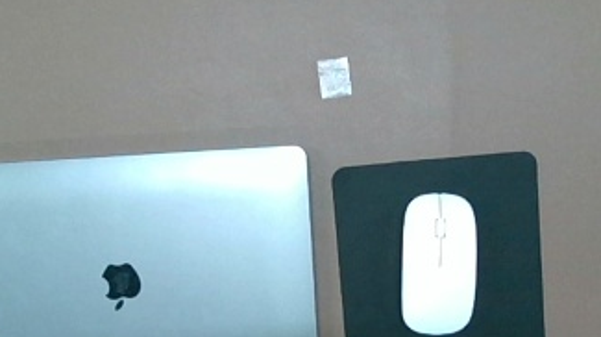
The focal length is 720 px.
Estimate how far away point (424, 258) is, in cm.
57.8
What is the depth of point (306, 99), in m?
0.564
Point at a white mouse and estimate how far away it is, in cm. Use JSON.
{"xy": [441, 219], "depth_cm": 57.3}
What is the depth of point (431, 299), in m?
0.583
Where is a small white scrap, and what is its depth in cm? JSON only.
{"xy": [333, 71], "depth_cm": 56.1}
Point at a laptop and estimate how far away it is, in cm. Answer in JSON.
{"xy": [115, 284], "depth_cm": 57.6}
